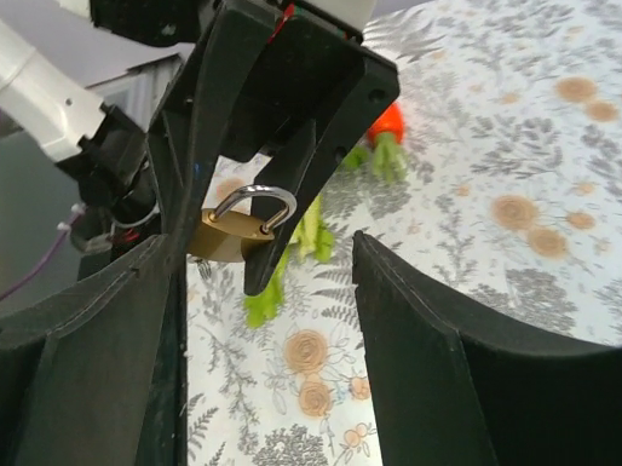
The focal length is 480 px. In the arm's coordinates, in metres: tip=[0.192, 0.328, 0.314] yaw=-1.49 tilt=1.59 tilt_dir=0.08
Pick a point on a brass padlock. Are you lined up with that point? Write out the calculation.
Brass padlock: at (229, 234)
Going straight down, the gripper lands at: (365, 451)
Error right in the image ≈ -0.029 m
Error up in the image ≈ 0.040 m
Image right, in the arm's axes = (cos(yaw), sin(yaw)) = (cos(-1.49), sin(-1.49)) = (0.081, -0.997)
Image up, in the arm's axes = (-sin(yaw), cos(yaw)) = (0.997, 0.081)
Move = error right × image right + error up × image up = -0.029 × (0.081, -0.997) + 0.040 × (0.997, 0.081) = (0.038, 0.032) m
Target = tip + move = (0.192, 0.328) + (0.038, 0.032) = (0.230, 0.360) m
Length of the move = √(0.038² + 0.032²) = 0.050 m
Lined up (within 0.02 m)? 0.050 ≥ 0.02, so no
